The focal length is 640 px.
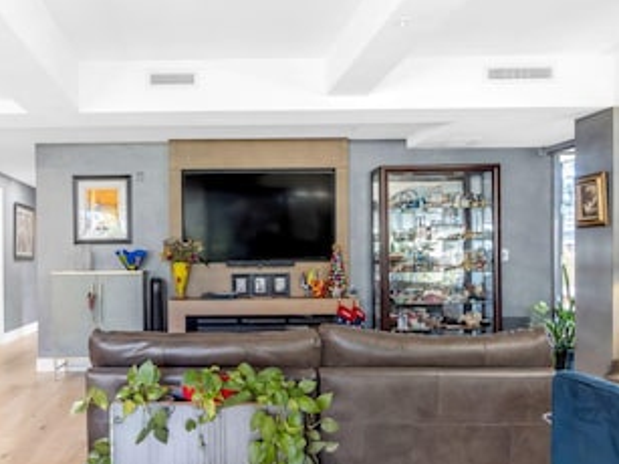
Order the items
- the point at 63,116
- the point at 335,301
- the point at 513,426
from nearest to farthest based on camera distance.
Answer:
the point at 513,426, the point at 63,116, the point at 335,301

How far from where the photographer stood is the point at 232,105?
475 centimetres

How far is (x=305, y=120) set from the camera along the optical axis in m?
5.19

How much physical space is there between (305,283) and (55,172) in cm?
275

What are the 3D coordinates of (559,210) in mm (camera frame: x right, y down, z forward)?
(2450, -195, 7092)

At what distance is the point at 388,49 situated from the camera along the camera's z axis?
382cm

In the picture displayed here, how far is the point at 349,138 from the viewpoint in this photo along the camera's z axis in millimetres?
6661

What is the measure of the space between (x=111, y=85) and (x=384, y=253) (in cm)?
316

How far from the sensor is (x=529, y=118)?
17.9 feet

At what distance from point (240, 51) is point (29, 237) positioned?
5.82 metres

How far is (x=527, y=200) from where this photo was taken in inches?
280

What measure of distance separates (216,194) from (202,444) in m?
4.21

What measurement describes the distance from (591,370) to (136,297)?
153 inches

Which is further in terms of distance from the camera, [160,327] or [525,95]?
[160,327]

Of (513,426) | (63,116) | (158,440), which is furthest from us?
(63,116)

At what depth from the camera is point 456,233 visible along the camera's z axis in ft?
22.0

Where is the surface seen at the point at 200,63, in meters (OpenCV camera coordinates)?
(-0.81, -1.23, 4.69)

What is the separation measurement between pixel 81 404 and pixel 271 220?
4.17 m

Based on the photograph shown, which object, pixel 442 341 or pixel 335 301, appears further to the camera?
pixel 335 301

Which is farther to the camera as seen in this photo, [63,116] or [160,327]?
[160,327]

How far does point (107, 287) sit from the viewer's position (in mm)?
5923

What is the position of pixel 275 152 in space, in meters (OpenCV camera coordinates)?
(-0.37, -0.79, 6.51)

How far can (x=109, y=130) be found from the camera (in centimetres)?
563
